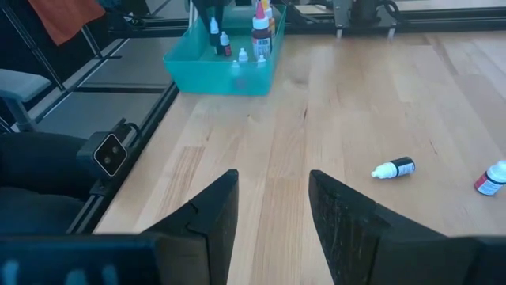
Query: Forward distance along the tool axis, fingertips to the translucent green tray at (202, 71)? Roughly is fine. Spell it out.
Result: Three hundred forty-three millimetres.
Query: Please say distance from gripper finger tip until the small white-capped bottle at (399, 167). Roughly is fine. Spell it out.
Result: Two hundred forty-four millimetres.
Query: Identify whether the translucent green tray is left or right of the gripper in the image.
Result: Left.
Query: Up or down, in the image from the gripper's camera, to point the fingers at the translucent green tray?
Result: Up.
